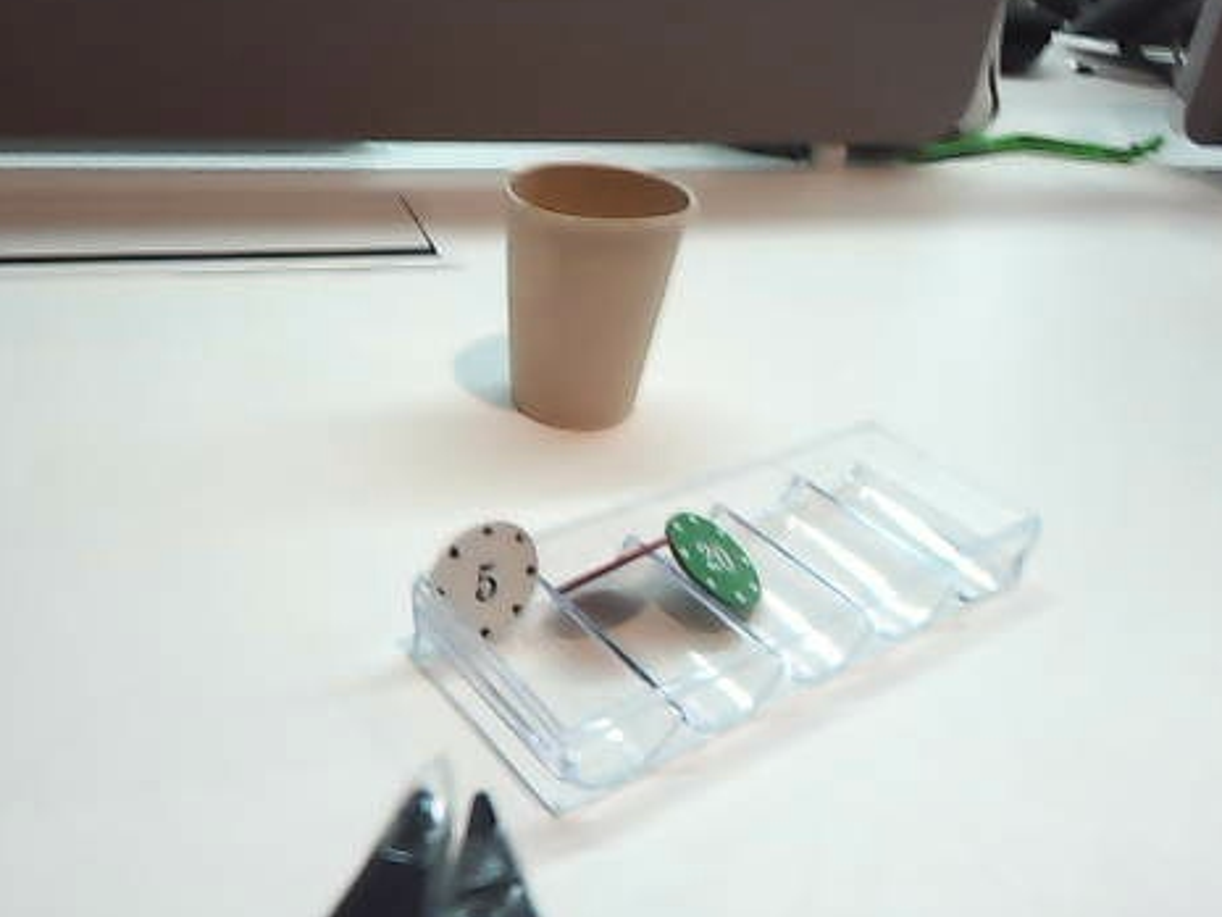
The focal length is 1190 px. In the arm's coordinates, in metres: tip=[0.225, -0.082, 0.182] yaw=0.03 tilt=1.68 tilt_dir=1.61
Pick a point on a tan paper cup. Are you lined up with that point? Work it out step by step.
Tan paper cup: pixel (592, 292)
Going straight down, the gripper lands: below the picture
Gap right in the picture ≈ 0.022 m
Gap up in the picture ≈ 0.345 m
Picture right, in the arm's axes = (cos(yaw), sin(yaw)) = (cos(0.03), sin(0.03)) = (1.000, 0.030)
Picture up, in the arm's axes = (-sin(yaw), cos(yaw)) = (-0.030, 1.000)
Move = gap right · picture right + gap up · picture up = 0.022 · (1.000, 0.030) + 0.345 · (-0.030, 1.000) = (0.012, 0.346) m
Target = tip + move = (0.225, -0.082) + (0.012, 0.346) = (0.237, 0.264) m
Distance to move = √(0.012² + 0.346²) = 0.346 m
Lined up (within 0.02 m)? 0.346 ≥ 0.02, so no
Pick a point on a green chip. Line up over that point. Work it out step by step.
Green chip: pixel (716, 560)
Going straight down, the gripper lands: below the picture
Gap right in the picture ≈ 0.065 m
Gap up in the picture ≈ 0.253 m
Picture right, in the arm's axes = (cos(yaw), sin(yaw)) = (cos(0.03), sin(0.03)) = (1.000, 0.030)
Picture up, in the arm's axes = (-sin(yaw), cos(yaw)) = (-0.030, 1.000)
Move = gap right · picture right + gap up · picture up = 0.065 · (1.000, 0.030) + 0.253 · (-0.030, 1.000) = (0.057, 0.255) m
Target = tip + move = (0.225, -0.082) + (0.057, 0.255) = (0.282, 0.173) m
Distance to move = √(0.057² + 0.255²) = 0.261 m
Lined up to begin with (within 0.02 m)? 0.261 ≥ 0.02, so no
